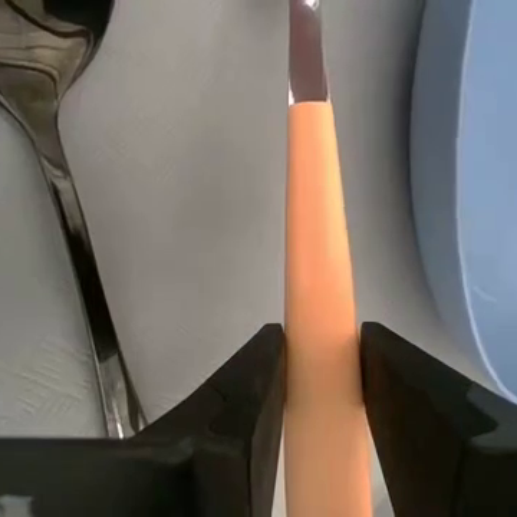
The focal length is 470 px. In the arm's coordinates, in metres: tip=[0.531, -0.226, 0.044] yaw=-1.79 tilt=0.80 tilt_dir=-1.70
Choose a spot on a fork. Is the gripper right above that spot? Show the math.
Fork: pixel (320, 246)
Spot straight below the gripper: (237, 313)
Offset right in the picture: about -0.006 m (measured in the arm's xy plane; from this camera angle, the point appears right of the landing spot)
Offset up in the picture: about 0.025 m
Picture right, in the arm's axes = (cos(yaw), sin(yaw)) = (cos(-1.79), sin(-1.79)) = (-0.217, -0.976)
Picture up, in the arm's axes = (-sin(yaw), cos(yaw)) = (0.976, -0.217)
Move = offset right * picture right + offset up * picture up = -0.006 * (-0.217, -0.976) + 0.025 * (0.976, -0.217) = (0.026, 0.000) m
Target = tip + move = (0.531, -0.226) + (0.026, 0.000) = (0.557, -0.226) m
Length of the move = sqrt(0.026^2 + 0.000^2) = 0.026 m
Lined up (within 0.02 m)? 0.026 >= 0.02, so no
